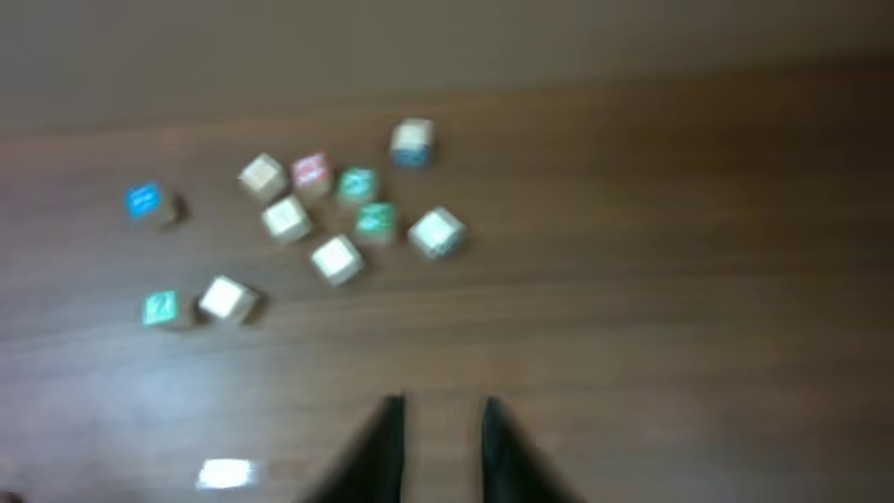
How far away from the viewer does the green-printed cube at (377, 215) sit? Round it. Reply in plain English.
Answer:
From where the picture was taken, the green-printed cube at (377, 215) is about 44 cm away.
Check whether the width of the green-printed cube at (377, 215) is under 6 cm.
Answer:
yes
